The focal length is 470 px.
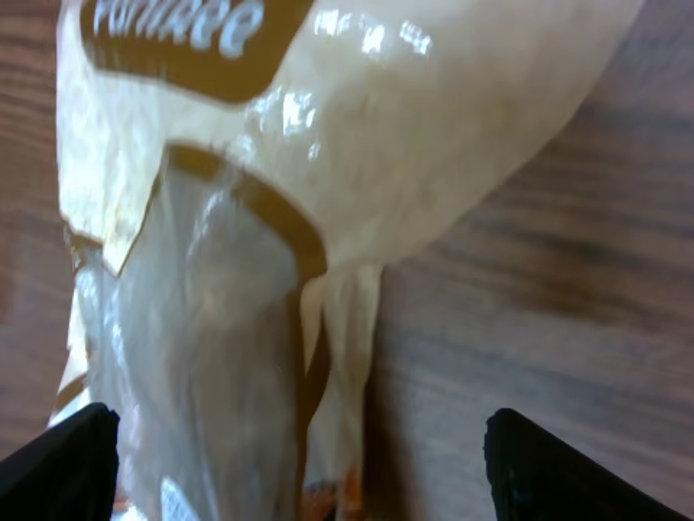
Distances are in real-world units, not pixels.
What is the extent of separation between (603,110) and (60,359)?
0.218 metres

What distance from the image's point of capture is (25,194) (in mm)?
180

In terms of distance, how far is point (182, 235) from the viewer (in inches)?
3.60

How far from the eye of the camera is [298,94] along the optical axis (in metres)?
0.073

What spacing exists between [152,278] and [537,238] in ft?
0.304

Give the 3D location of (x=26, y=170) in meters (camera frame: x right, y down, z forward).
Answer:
(-0.127, -0.036, 0.177)

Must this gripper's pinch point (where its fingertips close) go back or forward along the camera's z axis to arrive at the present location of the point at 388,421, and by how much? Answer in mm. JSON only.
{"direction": "forward", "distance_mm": 51}

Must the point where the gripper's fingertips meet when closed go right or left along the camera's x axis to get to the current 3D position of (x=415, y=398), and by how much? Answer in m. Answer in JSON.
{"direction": "right", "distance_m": 0.027}

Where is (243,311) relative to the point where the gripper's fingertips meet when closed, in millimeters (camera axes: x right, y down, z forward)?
(-15, -23, 4)

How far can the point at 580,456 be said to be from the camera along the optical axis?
0.244ft

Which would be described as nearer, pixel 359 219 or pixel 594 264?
pixel 359 219

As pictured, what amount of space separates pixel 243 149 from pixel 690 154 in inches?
3.75

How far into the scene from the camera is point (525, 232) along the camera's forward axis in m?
0.120

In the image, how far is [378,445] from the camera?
14.9 cm

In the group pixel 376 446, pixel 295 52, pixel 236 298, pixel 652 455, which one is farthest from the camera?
pixel 376 446

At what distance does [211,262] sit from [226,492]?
5.6 centimetres

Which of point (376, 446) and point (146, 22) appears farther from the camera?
point (376, 446)

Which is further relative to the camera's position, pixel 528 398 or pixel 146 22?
pixel 528 398

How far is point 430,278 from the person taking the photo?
0.131m

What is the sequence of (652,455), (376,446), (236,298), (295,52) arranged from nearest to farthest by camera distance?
(295,52), (236,298), (652,455), (376,446)

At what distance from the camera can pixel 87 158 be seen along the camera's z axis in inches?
4.44

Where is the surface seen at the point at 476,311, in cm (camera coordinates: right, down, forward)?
(3.5, 1.4, 12.9)

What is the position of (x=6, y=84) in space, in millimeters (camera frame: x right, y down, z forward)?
(-132, -68, 170)

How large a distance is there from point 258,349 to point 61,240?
0.124 m

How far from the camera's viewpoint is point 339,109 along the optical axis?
7.5 centimetres

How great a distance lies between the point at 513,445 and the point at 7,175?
205 millimetres

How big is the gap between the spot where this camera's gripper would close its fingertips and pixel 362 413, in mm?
42
